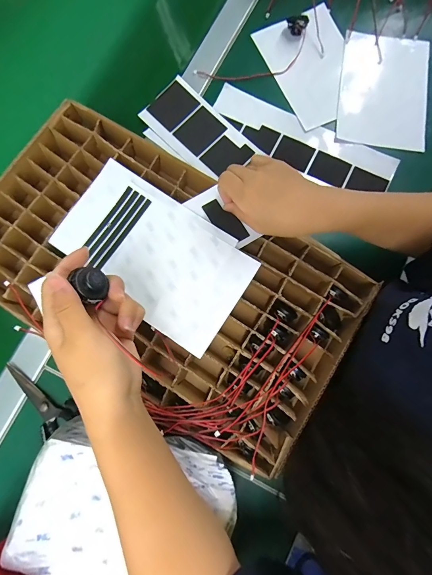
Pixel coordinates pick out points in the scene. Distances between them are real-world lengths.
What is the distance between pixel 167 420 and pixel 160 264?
0.165 metres

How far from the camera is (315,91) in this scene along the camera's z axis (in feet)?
1.443

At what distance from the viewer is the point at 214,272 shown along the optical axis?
34.4cm

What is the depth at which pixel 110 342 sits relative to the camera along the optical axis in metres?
0.216

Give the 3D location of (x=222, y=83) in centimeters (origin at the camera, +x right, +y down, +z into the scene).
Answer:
(0.9, -29.1, 43.3)

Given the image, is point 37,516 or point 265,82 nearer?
point 37,516

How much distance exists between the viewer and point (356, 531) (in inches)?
7.69

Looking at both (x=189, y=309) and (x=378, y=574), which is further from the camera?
(x=189, y=309)

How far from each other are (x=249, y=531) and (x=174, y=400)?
161mm

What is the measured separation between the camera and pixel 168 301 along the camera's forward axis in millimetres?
338

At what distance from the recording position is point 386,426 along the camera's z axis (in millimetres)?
220

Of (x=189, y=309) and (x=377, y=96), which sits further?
(x=377, y=96)

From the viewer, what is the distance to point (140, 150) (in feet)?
1.281

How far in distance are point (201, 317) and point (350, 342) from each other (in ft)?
0.533

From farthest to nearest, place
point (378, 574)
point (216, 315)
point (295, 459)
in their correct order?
point (216, 315)
point (295, 459)
point (378, 574)

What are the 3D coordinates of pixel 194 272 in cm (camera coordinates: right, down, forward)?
(-2.4, -1.7, 34.5)

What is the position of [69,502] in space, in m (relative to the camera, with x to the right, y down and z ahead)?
(-0.135, 0.198, 0.280)

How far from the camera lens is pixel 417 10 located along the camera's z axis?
445 millimetres

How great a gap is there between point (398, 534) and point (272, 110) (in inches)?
18.54

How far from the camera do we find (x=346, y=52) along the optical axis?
1.443ft

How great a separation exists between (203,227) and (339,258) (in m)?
0.159

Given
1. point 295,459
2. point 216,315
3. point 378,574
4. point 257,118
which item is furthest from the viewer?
point 257,118

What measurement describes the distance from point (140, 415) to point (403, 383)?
0.200 metres
